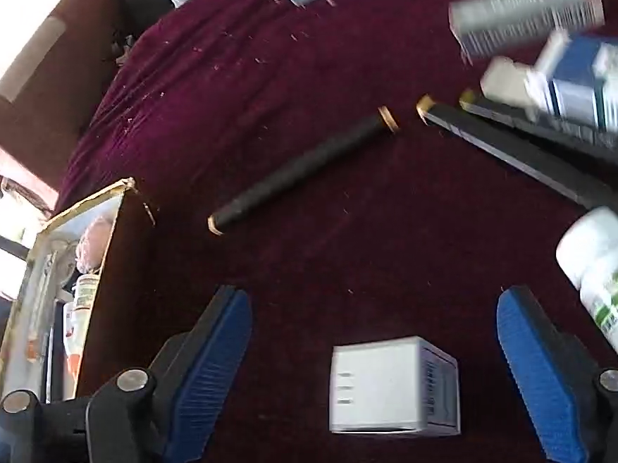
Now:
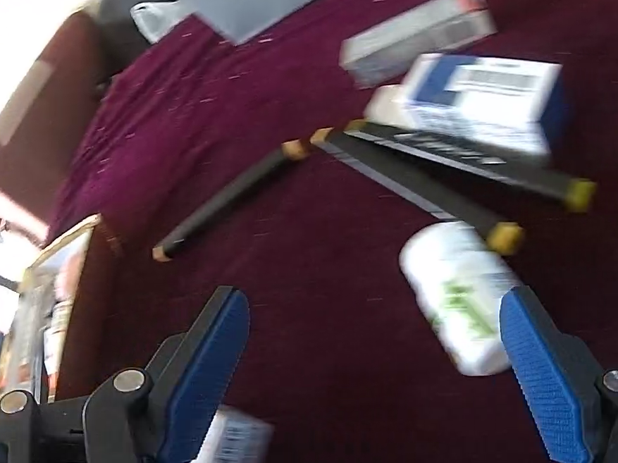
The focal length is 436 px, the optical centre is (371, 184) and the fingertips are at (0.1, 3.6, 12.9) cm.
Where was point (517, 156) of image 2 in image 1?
out of view
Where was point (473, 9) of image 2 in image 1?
out of view
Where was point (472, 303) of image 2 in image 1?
out of view
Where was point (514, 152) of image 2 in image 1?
out of view
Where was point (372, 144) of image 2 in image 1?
[488, 120]
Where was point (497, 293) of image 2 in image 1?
out of view
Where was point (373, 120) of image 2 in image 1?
[487, 94]
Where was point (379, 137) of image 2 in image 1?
[499, 113]
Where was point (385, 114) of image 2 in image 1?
[500, 89]
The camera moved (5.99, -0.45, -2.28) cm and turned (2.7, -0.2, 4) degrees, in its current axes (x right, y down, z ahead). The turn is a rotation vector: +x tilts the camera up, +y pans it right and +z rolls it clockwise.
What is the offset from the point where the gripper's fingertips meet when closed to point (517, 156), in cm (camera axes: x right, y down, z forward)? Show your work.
Match in image 1: out of view, so can't triangulate
Depth ≈ 18.7 cm
Right of the camera ≈ 6.5 cm
Down from the camera ≈ -1.2 cm
Offset = (right, down, depth) - fingertips = (6.5, -1.2, 18.7) - (0.1, 3.6, 12.9) = (6.4, -4.8, 5.8) cm
Between the fingers? no
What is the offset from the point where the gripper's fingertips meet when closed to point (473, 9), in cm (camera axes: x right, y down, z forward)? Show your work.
Match in image 1: out of view, so can't triangulate
Depth ≈ 23.7 cm
Right of the camera ≈ 6.0 cm
Down from the camera ≈ -10.3 cm
Offset = (right, down, depth) - fingertips = (6.0, -10.3, 23.7) - (0.1, 3.6, 12.9) = (5.9, -13.9, 10.8) cm
Between the fingers? no
